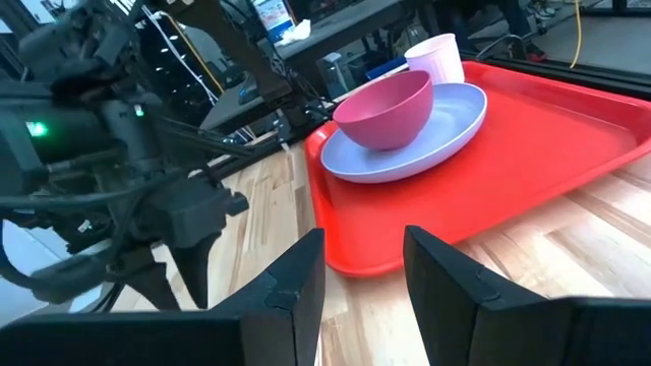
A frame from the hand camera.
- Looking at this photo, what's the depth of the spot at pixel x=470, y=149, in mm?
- About 420mm.
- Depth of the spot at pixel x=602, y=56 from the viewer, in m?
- I'd say 2.276m.
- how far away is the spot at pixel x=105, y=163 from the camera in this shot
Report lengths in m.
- The depth is 0.256m.
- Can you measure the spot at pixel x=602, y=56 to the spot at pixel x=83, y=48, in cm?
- They're about 300.6cm apart.
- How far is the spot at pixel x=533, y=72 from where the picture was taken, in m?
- I'd say 0.490m.
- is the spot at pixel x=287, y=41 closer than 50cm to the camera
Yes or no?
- no
